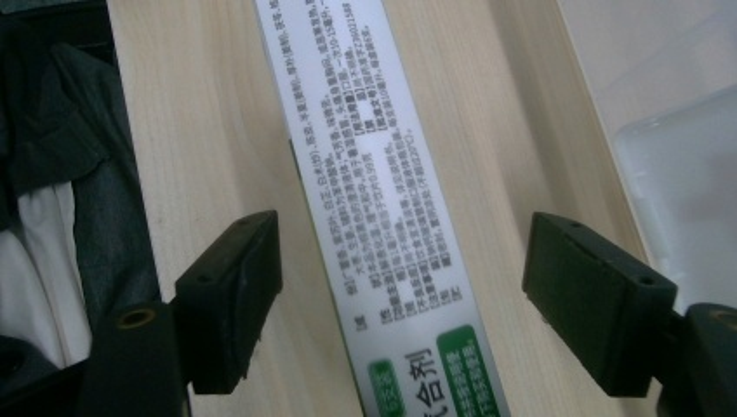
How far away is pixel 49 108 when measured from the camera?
0.854 ft

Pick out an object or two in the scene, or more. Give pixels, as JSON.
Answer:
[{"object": "box", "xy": [383, 191]}]

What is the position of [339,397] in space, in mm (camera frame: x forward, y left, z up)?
(161, 12, -81)

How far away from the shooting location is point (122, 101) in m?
0.274

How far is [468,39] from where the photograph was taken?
0.186 metres

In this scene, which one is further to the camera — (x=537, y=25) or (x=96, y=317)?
(x=96, y=317)

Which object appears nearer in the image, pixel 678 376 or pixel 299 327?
pixel 678 376

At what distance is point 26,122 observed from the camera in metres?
0.253

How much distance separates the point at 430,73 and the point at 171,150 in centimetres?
12.6

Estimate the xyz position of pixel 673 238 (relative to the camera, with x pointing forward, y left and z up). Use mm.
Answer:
(121, -99, -10)

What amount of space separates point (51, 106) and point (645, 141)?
0.344m

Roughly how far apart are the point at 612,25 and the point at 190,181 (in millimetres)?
223

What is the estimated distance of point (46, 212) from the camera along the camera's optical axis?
0.242 metres

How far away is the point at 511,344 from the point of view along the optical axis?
0.553 feet

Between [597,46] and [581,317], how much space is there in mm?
166

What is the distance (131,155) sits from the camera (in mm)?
266

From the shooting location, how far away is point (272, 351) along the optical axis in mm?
161

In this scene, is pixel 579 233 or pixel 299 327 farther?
pixel 299 327
